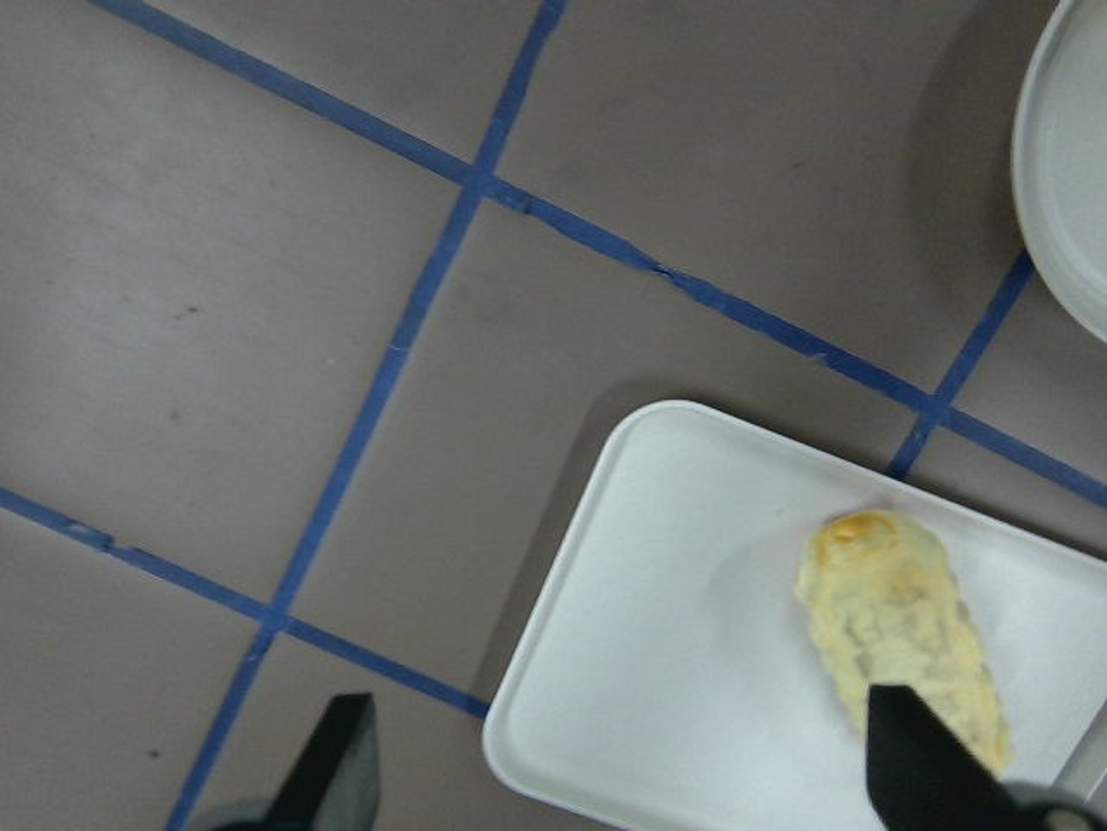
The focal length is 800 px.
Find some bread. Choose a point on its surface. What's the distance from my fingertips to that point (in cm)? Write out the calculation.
Where the fingertips would meet: pixel (616, 705), depth ~ 16.0 cm
Bread: pixel (877, 587), depth ~ 35.2 cm
Ahead = object depth - fingertip depth = 35.2 - 16.0 = 19.2 cm
Right of the fingertips ~ 12.9 cm
Down from the fingertips ~ 1.8 cm
Total distance = sqrt(ahead**2 + right**2 + down**2) = sqrt(19.2**2 + 12.9**2 + 1.8**2) = 23.2 cm
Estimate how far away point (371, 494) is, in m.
0.388
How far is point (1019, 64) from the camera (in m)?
0.339
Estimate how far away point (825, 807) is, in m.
0.424
